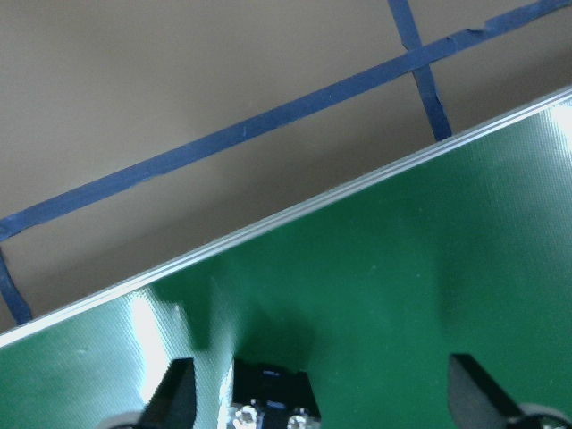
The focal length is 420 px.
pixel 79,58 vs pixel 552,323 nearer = pixel 552,323
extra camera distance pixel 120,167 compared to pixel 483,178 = 5.5cm
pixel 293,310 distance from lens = 15.8cm
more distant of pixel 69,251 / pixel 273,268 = pixel 69,251
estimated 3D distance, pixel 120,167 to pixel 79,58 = 5.7cm
